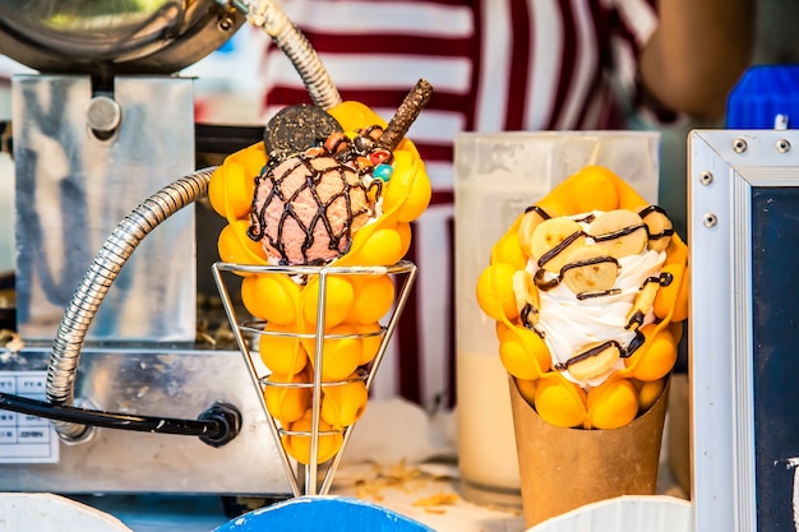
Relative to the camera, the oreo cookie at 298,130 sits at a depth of 0.932 m.
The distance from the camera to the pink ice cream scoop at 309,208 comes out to 0.892 m.
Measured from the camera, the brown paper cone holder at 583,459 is 0.956 m away.
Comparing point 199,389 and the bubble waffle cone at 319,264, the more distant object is point 199,389.
